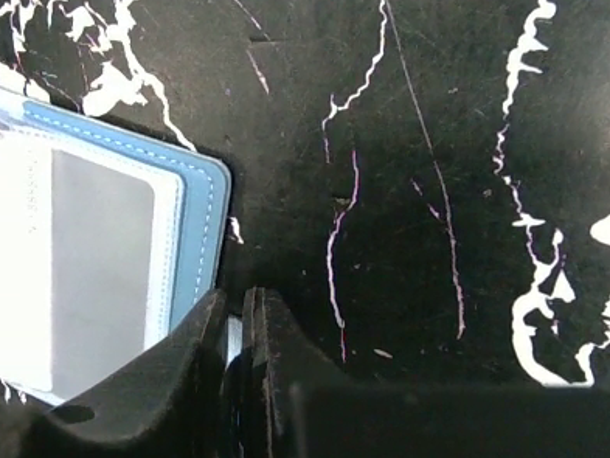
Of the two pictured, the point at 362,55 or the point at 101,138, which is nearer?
the point at 362,55

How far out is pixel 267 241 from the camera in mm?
145

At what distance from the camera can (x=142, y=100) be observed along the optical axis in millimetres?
141

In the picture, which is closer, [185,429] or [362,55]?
[185,429]

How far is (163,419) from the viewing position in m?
0.07

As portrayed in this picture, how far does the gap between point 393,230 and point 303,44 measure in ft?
0.14

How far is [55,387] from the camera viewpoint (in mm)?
190

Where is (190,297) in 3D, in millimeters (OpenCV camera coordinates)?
(-30, 18, 157)

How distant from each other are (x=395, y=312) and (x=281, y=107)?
0.05m

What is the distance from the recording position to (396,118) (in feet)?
0.40

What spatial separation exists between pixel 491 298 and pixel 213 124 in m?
0.07

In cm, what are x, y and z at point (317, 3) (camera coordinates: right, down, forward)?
(0.2, -4.3, 11.8)

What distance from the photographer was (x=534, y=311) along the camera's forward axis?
129 mm

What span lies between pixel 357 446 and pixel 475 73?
0.308 ft

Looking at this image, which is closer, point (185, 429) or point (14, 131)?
point (185, 429)

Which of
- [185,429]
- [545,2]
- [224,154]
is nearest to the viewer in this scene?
[185,429]

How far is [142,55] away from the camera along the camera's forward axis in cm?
13.6

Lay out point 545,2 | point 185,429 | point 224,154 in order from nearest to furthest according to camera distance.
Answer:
point 185,429
point 545,2
point 224,154

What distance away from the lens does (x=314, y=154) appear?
131mm

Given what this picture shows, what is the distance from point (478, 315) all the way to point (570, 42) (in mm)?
58

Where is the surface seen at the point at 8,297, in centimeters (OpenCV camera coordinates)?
(-8.9, 2.0, 17.7)

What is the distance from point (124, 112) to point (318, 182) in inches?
1.99

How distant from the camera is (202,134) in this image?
0.456 ft
